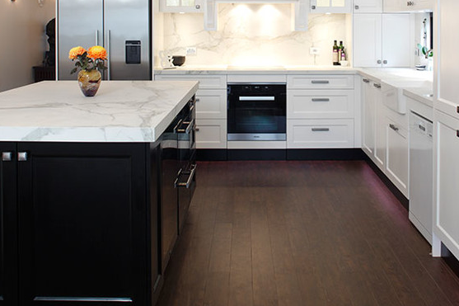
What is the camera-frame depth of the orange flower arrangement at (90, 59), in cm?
310.9
